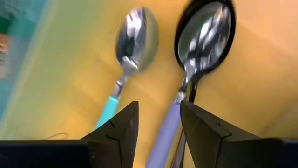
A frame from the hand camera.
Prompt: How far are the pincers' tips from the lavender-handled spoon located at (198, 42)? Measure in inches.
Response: around 2.3 inches

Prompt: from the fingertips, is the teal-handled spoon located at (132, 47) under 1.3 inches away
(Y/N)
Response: N

